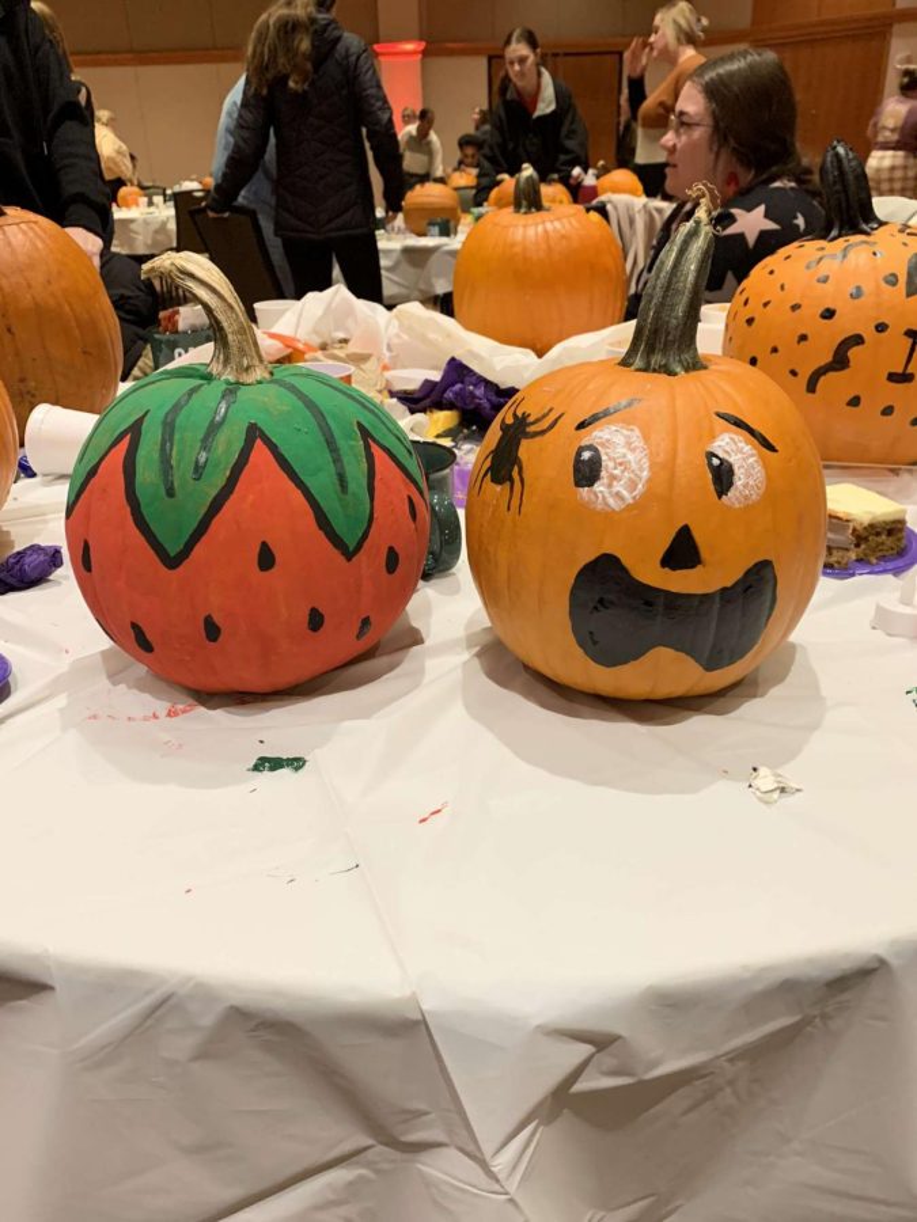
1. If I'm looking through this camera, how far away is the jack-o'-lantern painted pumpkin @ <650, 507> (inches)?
35.7
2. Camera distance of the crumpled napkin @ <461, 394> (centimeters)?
153.5
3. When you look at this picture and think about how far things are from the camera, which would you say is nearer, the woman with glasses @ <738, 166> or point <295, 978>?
point <295, 978>
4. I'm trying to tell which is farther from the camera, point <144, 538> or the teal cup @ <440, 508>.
teal cup @ <440, 508>
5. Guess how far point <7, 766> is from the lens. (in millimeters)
919
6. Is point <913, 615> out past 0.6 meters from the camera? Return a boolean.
true
